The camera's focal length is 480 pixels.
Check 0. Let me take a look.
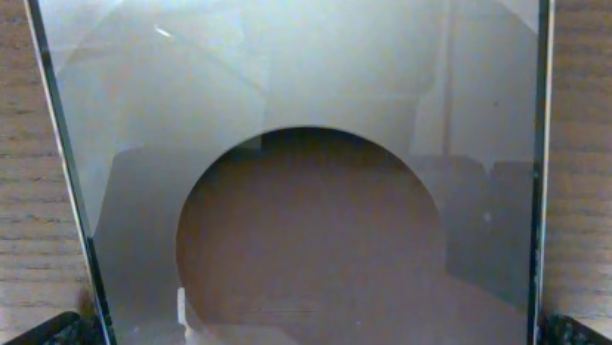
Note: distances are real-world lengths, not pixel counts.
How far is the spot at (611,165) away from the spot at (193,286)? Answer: Just about 8 centimetres.
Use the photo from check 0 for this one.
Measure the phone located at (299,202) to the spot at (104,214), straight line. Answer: Somewhere around 3 centimetres.
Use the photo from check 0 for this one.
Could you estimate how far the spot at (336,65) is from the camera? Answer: Its depth is about 7 centimetres.
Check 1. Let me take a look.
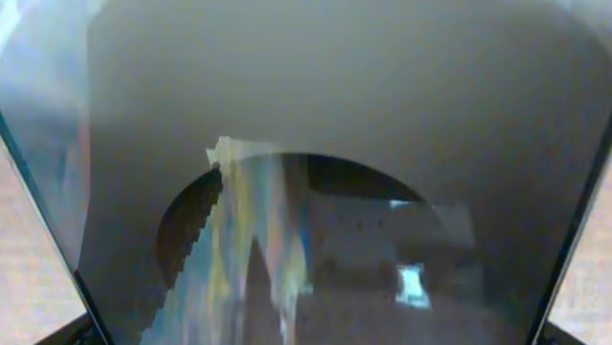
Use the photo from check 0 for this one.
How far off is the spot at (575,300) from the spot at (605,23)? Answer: My estimate is 5 centimetres.
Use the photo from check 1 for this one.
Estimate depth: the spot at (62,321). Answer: 16 centimetres, roughly.
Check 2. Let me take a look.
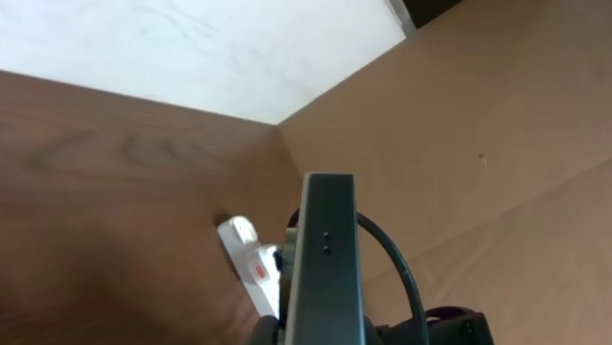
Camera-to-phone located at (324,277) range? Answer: The camera is 9 centimetres from the phone located at (324,277).
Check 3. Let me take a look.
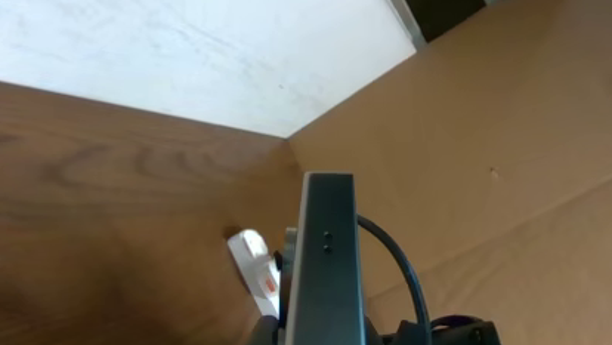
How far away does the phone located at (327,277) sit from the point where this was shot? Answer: 9 centimetres or so.
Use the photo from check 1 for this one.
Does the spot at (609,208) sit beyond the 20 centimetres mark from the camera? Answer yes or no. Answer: no
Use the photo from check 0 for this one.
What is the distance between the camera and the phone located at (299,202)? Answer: The camera is 8 centimetres from the phone located at (299,202).
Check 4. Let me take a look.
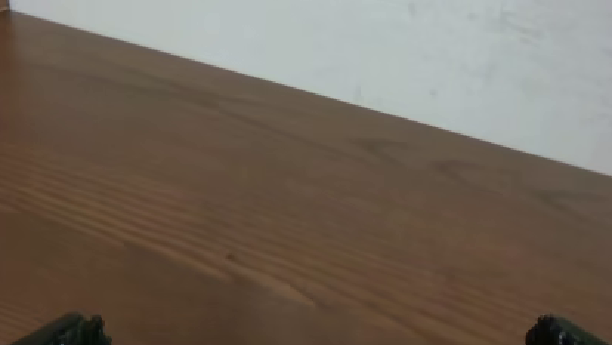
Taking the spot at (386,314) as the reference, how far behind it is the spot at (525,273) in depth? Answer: 7 centimetres farther.
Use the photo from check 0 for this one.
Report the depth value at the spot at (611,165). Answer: Approximately 9 centimetres.
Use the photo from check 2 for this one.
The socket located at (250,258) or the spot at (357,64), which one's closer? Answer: That would be the socket located at (250,258).
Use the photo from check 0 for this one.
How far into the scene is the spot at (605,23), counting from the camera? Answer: Close to 8 centimetres.
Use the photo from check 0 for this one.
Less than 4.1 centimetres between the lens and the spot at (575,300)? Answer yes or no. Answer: no
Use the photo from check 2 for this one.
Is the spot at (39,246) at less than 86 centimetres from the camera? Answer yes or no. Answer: yes
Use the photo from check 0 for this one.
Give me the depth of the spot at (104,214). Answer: That's 8 centimetres.
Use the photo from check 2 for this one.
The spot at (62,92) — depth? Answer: Estimated at 56 centimetres.
